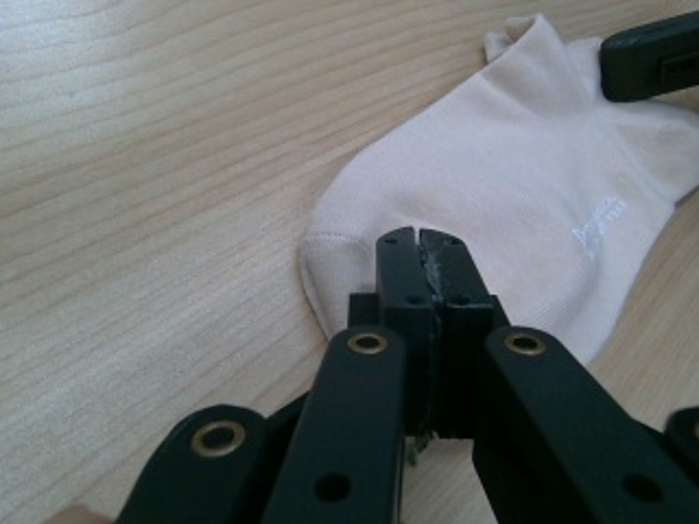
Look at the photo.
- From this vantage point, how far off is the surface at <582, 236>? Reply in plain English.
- It's roughly 12.8 centimeters from the lens.
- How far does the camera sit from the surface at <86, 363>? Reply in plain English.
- 9.4 centimeters from the camera.
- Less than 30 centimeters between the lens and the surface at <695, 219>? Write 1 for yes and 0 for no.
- 1
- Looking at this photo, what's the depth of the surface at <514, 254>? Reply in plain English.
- That's 11.4 centimeters.
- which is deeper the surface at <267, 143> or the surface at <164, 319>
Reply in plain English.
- The surface at <267, 143>.
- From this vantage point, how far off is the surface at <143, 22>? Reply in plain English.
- About 14.3 centimeters.
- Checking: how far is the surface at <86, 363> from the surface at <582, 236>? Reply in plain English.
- Close to 12.3 centimeters.
